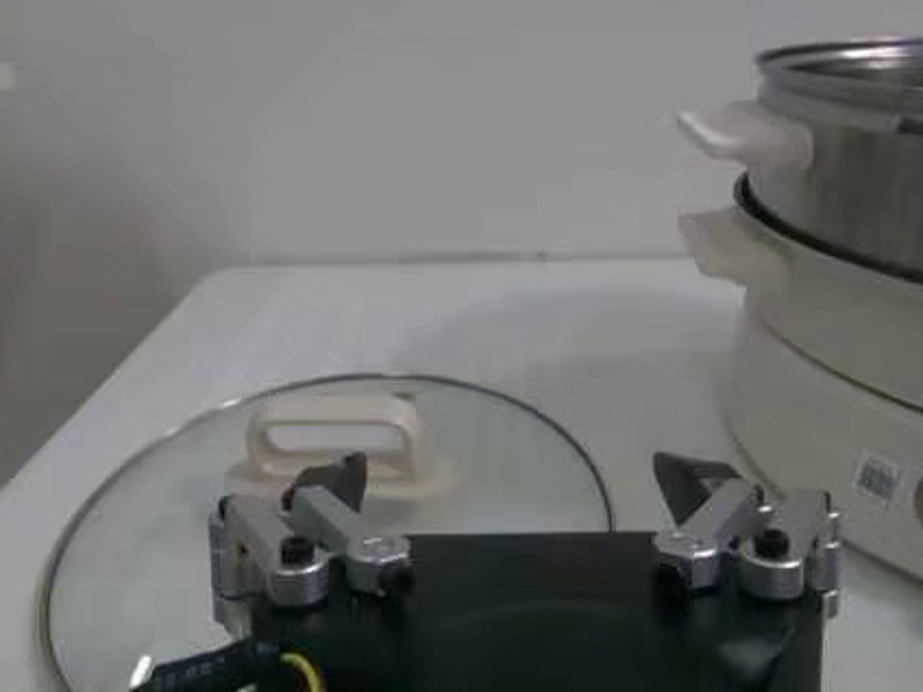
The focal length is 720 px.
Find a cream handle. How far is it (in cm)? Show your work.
Pixel: (741, 133)
Edges: (683, 132), (810, 137)
Size in the image = √((810 - 683)² + (137 - 132)²) = 127 px
Real size ≈ 5.7 cm
Distance from the camera = focal length × real size / size in the image = 720 × 5.7 / 127 = 32.3 cm
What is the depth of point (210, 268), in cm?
74.9
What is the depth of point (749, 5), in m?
0.626
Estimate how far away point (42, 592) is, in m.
0.338
